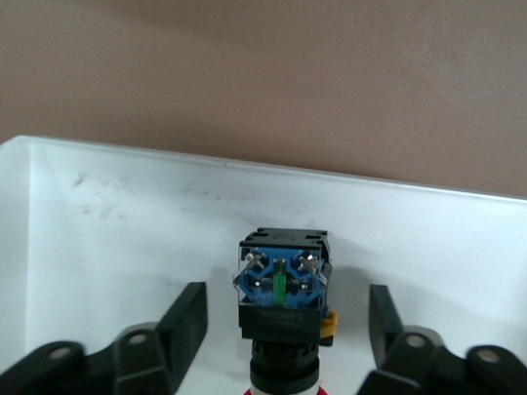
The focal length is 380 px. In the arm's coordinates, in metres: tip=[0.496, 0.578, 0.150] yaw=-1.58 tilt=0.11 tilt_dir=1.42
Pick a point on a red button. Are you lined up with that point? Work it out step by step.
Red button: at (283, 293)
Spot straight below the gripper: (289, 299)
Error right in the picture ≈ 0.001 m
Error up in the picture ≈ 0.012 m
Picture right, in the arm's axes = (cos(yaw), sin(yaw)) = (cos(-1.58), sin(-1.58)) = (-0.009, -1.000)
Picture up, in the arm's axes = (-sin(yaw), cos(yaw)) = (1.000, -0.009)
Move = error right × picture right + error up × picture up = 0.001 × (-0.009, -1.000) + 0.012 × (1.000, -0.009) = (0.012, -0.001) m
New position = tip + move = (0.496, 0.578) + (0.012, -0.001) = (0.508, 0.577) m
Length of the move = √(0.012² + (-0.001)²) = 0.012 m
Lined up (within 0.02 m)? 0.012 < 0.02, so yes
